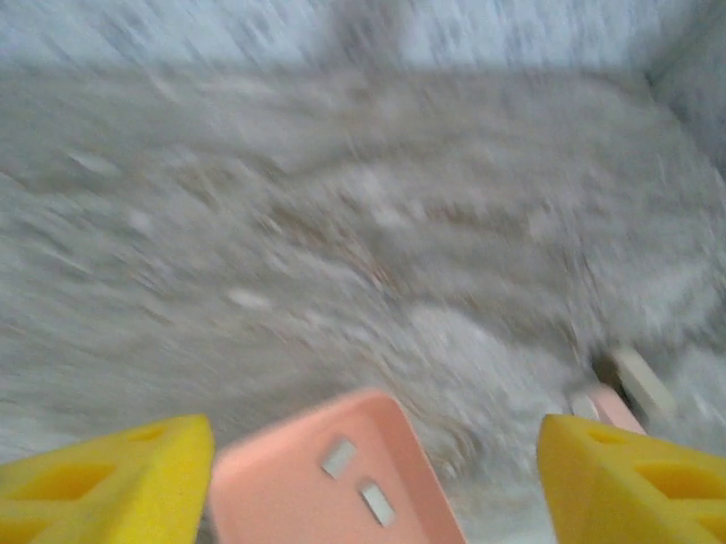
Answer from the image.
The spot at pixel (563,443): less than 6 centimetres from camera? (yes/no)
no

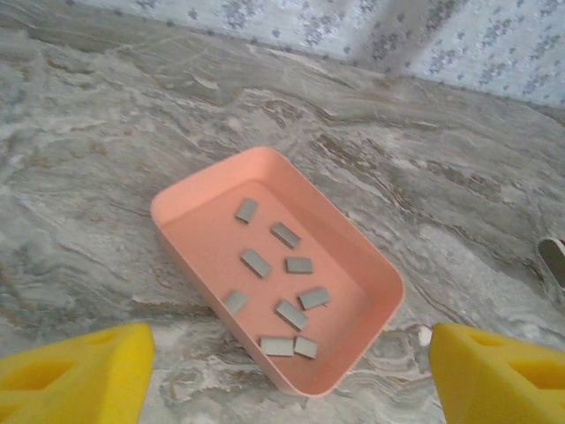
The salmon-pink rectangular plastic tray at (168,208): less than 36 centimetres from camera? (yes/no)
yes

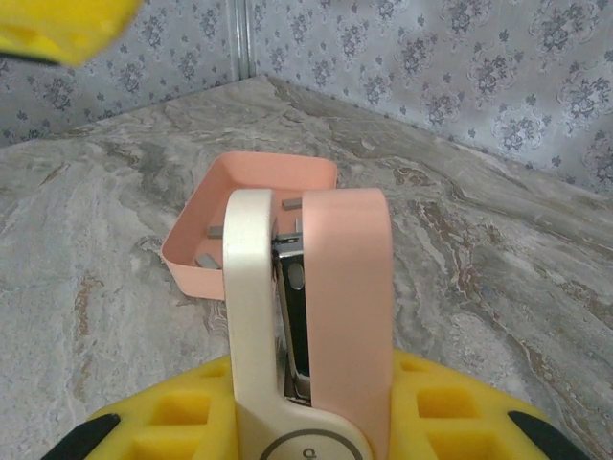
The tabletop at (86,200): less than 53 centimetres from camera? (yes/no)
yes

